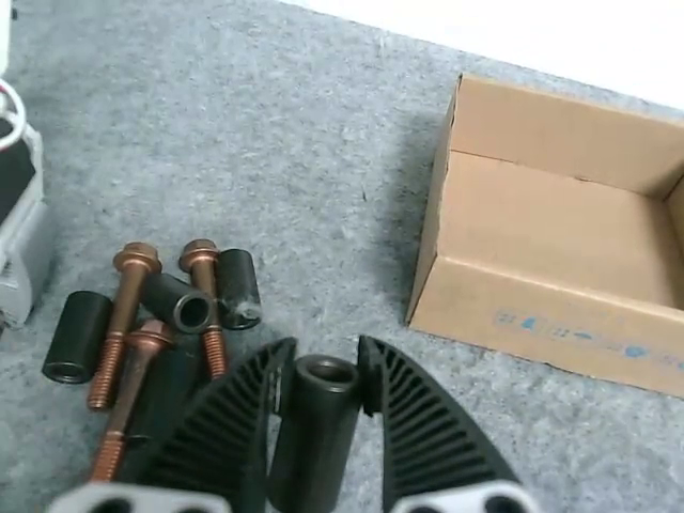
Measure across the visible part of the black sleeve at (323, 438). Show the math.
True span ≈ 1.8 cm
Endpoints: (280, 427), (350, 445)
Apparent span = √((350 - 280)² + (445 - 427)²) = 72 px
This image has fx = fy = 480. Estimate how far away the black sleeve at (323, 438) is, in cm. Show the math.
Depth = focal length × true span / apparent span = 480 × 1.8 / 72 = 12.0 cm
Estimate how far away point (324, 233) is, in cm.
26.3
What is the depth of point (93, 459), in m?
0.177
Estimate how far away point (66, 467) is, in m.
0.174
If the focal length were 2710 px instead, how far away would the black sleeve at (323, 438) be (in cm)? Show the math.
Depth = focal length × true span / apparent span = 2710 × 1.8 / 72 = 67.8 cm
